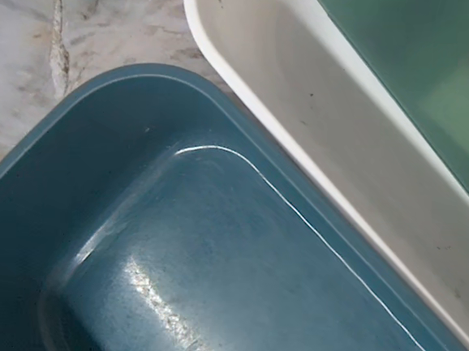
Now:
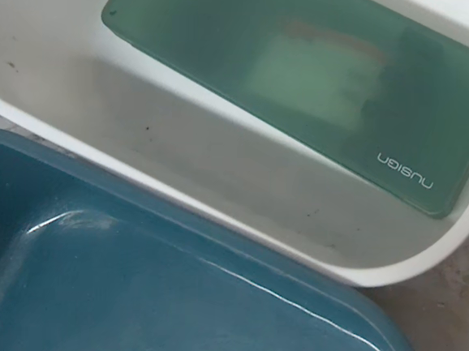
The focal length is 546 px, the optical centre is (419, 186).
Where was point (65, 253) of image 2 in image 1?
[203, 183]
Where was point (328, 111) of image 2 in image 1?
out of view
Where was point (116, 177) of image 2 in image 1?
[307, 178]
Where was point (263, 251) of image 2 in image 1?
[427, 313]
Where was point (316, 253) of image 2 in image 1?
[467, 326]
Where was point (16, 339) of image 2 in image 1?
[137, 244]
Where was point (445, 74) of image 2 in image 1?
out of view
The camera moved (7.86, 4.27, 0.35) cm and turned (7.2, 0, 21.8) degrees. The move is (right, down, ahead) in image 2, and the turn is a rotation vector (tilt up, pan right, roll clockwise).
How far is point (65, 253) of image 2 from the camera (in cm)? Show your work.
Match in image 1: (203, 183)
Lens distortion: small, but non-square pixels can throw off triangulation
Estimated depth ≈ 26.9 cm
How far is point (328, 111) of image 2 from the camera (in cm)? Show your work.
Match in image 1: out of view, so can't triangulate
Estimated depth ≈ 24.8 cm
